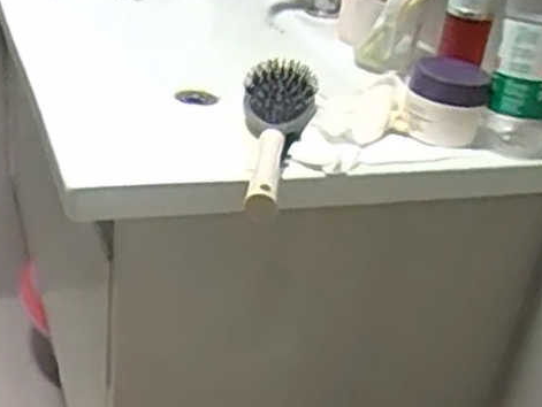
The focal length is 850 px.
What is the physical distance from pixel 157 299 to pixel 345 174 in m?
0.601

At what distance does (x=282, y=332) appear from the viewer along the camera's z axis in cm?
121.2

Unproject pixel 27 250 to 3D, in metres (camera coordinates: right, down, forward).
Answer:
(-0.478, 0.091, 1.642)

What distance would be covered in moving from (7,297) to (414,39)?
1.021m

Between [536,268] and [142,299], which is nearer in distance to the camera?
[536,268]

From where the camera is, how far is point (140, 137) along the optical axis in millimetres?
1352

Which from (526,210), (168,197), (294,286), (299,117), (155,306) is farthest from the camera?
(155,306)

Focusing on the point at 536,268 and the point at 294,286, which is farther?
the point at 294,286

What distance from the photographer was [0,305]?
5.453 ft

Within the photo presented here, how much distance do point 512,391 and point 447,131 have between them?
0.357 meters

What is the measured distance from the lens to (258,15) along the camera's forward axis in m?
1.229

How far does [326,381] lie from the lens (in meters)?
1.215

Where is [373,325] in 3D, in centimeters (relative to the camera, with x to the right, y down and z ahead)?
(13.4, 16.1, 111.9)

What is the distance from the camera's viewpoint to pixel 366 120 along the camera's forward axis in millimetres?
865

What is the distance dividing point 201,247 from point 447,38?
1.607 ft

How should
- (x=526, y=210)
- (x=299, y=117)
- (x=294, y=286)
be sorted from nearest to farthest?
(x=299, y=117) → (x=526, y=210) → (x=294, y=286)

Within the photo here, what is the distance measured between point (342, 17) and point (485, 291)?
0.378m

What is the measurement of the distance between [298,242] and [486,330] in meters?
0.262

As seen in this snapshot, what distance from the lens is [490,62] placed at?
0.864 m

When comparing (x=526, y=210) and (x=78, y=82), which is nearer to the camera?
(x=526, y=210)

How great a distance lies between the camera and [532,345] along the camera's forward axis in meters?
0.973

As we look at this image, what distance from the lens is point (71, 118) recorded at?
1404 millimetres

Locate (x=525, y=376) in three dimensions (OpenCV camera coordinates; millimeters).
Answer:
(293, 200, 992)
